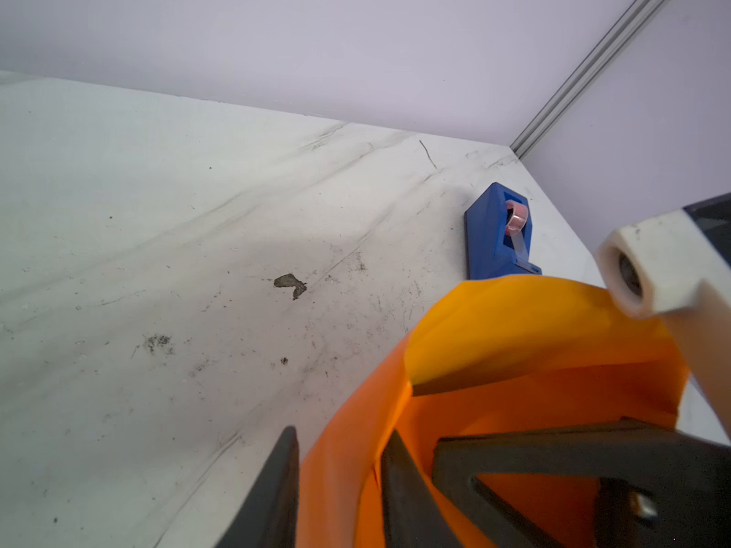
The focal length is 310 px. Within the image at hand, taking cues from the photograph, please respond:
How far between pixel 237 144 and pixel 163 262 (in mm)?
182

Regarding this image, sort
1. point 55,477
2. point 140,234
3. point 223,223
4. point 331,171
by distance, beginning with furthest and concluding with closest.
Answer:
point 331,171, point 223,223, point 140,234, point 55,477

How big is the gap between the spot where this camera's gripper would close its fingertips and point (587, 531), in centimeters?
10.7

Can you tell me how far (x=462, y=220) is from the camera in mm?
489

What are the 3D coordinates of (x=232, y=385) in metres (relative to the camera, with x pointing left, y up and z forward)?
(0.105, -0.082, 0.236)

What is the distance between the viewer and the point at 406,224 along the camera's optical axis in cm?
42.8

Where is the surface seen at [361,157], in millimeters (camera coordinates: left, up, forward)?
(8, 165, 466)

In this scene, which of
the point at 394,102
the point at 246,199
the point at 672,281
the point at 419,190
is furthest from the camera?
the point at 394,102

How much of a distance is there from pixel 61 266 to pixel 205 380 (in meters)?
0.142

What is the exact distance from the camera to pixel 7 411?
0.175m

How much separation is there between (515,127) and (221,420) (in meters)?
0.766

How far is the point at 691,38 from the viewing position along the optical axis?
1.720ft

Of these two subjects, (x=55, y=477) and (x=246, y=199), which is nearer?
(x=55, y=477)

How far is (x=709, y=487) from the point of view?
0.301ft

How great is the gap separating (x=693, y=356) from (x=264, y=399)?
0.242 metres

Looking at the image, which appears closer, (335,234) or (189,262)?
(189,262)

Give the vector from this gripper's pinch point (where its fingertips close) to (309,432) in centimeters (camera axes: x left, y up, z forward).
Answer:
(3.8, -6.7, 14.9)

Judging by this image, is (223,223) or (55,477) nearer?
(55,477)

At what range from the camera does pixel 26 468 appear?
6.59 inches

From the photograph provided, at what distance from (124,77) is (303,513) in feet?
1.551

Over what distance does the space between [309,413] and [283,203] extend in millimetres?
216

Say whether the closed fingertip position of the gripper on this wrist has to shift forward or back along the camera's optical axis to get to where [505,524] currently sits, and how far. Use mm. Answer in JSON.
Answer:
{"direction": "forward", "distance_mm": 22}

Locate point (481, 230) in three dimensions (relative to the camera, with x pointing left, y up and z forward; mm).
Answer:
(-156, 56, 433)

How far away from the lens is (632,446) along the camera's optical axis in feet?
0.335

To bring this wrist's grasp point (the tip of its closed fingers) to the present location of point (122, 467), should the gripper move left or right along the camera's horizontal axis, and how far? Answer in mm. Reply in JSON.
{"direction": "left", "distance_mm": 146}

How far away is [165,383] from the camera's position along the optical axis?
0.715ft

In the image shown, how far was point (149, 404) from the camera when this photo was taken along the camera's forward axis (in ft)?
0.681
